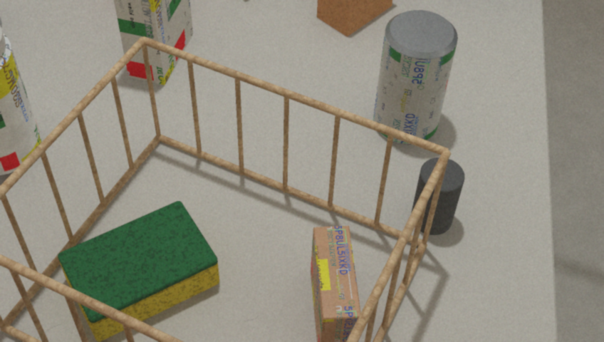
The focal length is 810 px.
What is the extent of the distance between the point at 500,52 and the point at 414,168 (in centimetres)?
20.2

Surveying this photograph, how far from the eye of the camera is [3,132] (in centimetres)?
72.5

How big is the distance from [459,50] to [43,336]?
0.531m

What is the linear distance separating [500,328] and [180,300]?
0.269 meters

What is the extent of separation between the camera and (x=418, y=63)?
0.719 m

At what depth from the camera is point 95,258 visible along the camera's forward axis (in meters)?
0.667

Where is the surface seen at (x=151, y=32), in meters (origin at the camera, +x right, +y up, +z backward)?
(-0.148, 0.136, -0.797)

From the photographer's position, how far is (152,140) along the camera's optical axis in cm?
79.1

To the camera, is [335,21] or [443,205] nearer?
[443,205]

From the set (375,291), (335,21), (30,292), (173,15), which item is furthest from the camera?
(335,21)

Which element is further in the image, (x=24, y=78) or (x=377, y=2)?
(x=377, y=2)

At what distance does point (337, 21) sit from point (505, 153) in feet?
0.792

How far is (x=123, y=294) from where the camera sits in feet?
2.122

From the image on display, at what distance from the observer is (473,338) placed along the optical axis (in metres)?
0.672

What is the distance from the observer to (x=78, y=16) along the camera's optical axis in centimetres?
91.7

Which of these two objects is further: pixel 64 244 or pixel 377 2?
pixel 377 2

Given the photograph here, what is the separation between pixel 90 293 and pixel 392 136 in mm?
270

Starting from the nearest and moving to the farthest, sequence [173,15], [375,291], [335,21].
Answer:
[375,291]
[173,15]
[335,21]

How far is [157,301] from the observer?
66.3 centimetres

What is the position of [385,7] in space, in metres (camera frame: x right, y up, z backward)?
(0.096, 0.188, -0.934)

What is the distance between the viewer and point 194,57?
26.98 inches

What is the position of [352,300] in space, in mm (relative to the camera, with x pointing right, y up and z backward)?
(38, -98, -613)

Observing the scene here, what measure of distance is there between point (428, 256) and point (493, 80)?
0.245 meters
